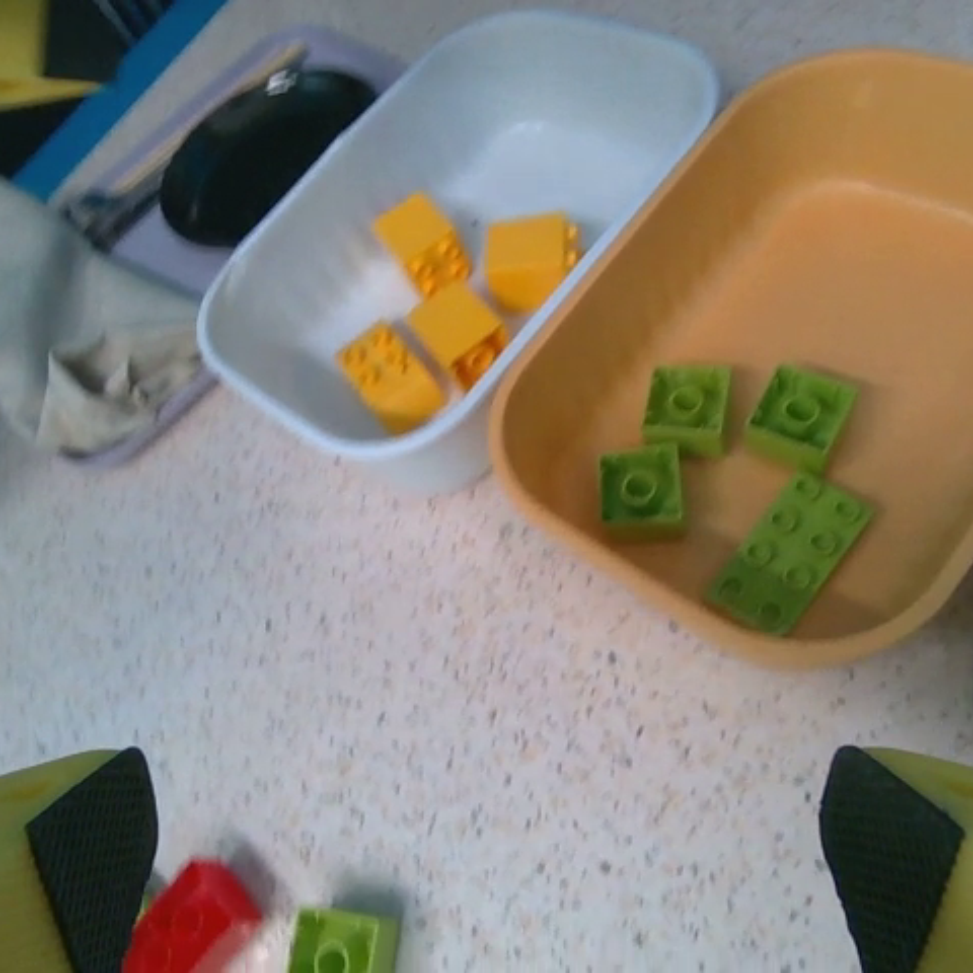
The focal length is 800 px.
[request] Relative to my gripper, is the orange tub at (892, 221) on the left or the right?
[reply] It's right for the orange tub at (892, 221).
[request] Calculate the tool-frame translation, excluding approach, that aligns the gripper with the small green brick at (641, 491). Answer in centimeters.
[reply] It's 6.3 cm right and 6.5 cm down.
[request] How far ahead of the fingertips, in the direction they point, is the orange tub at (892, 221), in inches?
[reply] Approximately 11.9 in.
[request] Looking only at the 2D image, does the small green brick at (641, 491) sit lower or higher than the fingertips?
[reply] In the 2D image, the small green brick at (641, 491) appears higher than the fingertips.
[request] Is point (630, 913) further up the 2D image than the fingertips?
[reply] No.
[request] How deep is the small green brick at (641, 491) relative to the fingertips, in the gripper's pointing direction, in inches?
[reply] Approx. 8.4 in.
